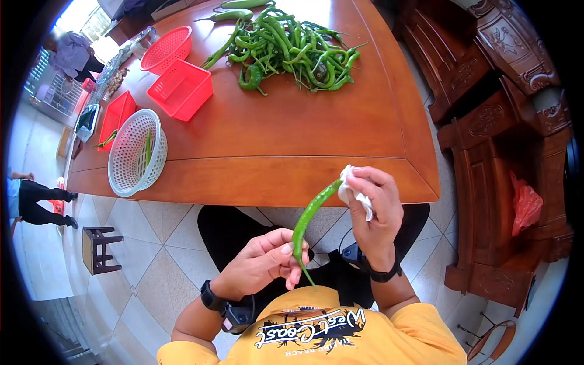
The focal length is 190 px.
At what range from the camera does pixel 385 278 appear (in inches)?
9.54

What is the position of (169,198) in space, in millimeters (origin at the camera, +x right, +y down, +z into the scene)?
(-250, 31, 316)

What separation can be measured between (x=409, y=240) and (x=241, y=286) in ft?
1.45

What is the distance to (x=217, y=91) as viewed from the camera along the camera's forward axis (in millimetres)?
352

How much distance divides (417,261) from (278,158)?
0.98m

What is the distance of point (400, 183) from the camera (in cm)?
30.2

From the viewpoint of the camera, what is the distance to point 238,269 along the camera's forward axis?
0.690 ft

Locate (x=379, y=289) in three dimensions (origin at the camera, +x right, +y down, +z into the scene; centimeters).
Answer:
(16.4, 20.5, 29.0)

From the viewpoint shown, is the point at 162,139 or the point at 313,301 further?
the point at 313,301

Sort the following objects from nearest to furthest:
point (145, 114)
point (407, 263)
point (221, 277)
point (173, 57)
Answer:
point (221, 277) → point (145, 114) → point (173, 57) → point (407, 263)

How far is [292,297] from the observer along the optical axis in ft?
1.16

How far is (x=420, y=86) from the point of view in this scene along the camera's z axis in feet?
3.43

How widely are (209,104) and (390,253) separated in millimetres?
436

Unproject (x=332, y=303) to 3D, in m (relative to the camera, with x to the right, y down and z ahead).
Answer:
(0.083, 0.256, 0.332)

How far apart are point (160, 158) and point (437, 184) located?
0.55m

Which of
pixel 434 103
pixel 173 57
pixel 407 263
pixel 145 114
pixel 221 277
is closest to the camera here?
pixel 221 277

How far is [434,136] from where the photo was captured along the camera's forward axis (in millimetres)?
925

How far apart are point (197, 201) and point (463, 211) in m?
1.20

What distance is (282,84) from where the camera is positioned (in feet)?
1.13

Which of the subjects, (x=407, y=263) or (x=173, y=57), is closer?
(x=173, y=57)

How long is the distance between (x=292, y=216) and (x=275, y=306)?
50.7 cm

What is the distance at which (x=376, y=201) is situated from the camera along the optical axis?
0.19 meters
